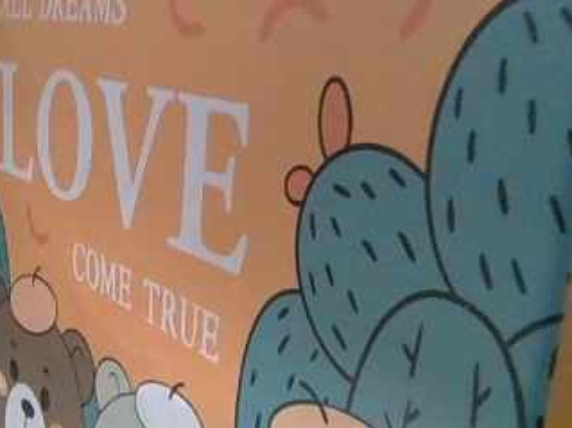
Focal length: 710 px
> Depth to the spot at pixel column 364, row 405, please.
0.086 m.
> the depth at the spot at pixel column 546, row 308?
0.070 m.
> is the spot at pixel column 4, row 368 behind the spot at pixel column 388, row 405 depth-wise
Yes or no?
Yes.
